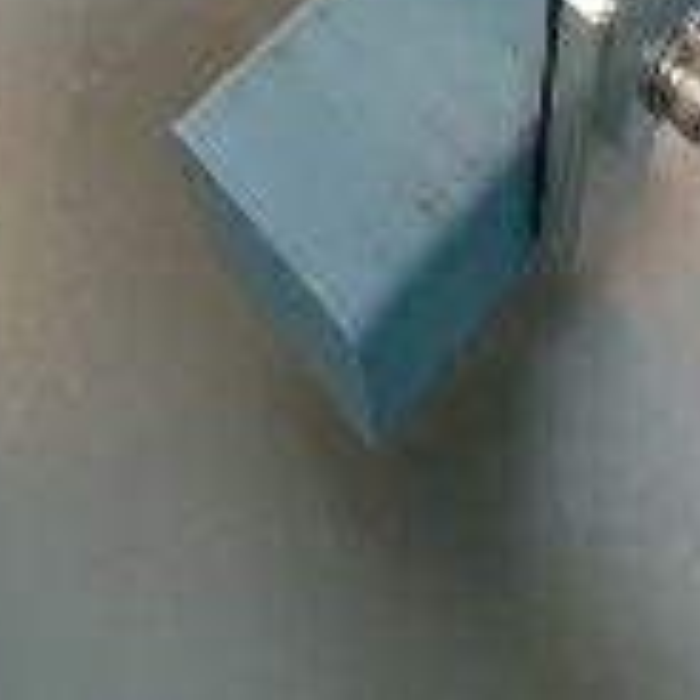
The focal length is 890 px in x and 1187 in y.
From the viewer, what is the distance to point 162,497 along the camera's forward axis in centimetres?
17.3

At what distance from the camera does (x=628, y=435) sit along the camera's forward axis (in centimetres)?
17.0

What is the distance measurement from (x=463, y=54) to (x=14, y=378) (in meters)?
0.105

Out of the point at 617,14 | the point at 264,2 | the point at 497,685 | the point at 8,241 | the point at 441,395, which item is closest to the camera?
the point at 617,14

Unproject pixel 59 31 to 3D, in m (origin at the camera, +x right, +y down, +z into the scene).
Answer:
(-0.070, -0.058, 0.218)

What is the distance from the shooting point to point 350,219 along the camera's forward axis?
4.95 inches

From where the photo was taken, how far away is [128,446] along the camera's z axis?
17.7 cm

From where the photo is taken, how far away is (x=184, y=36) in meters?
0.215

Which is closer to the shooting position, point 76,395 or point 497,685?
point 497,685

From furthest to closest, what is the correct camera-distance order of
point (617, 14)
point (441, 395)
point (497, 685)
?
1. point (441, 395)
2. point (497, 685)
3. point (617, 14)

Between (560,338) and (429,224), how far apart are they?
0.064 m

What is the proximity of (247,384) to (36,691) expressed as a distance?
0.055 metres

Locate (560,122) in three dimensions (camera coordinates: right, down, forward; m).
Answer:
(0.030, -0.024, 0.122)

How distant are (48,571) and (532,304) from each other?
100mm

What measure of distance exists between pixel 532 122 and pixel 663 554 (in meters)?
0.070

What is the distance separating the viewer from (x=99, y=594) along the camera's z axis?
6.59 inches

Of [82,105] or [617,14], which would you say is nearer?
[617,14]

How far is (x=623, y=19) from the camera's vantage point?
0.359 ft

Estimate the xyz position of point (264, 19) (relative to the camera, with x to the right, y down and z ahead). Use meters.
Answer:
(-0.020, -0.060, 0.216)

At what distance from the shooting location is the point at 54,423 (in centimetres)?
18.0

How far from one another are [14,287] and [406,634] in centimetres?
9.8

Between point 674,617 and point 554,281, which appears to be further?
point 554,281

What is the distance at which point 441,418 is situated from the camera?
17.5 cm
